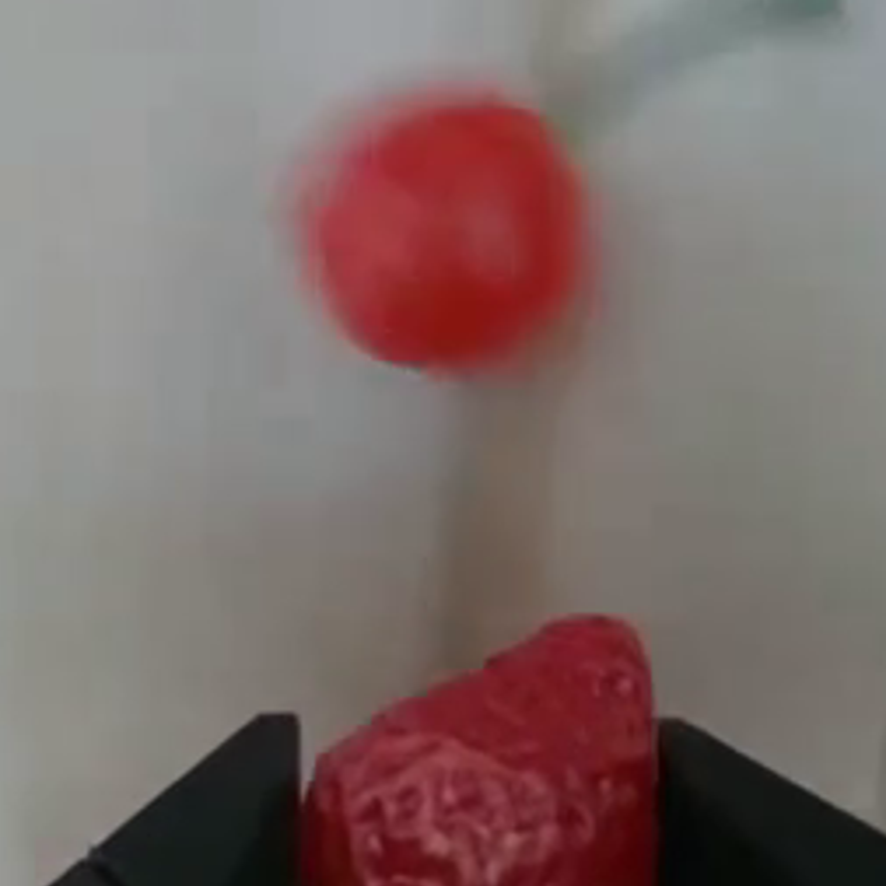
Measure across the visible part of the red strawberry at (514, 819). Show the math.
True span ≈ 2.8 cm
Opposite edges: (306, 819), (653, 819)
Apparent span = 653 - 306 = 347 px
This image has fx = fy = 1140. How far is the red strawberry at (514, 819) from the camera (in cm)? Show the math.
Distance = focal length * true span / apparent span = 1140 * 2.8 / 347 = 9.2 cm
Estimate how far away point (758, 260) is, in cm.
10.8
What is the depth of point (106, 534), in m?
0.124
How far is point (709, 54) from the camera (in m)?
0.105
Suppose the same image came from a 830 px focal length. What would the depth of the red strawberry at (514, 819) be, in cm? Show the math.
Distance = focal length * true span / apparent span = 830 * 2.8 / 347 = 6.7 cm
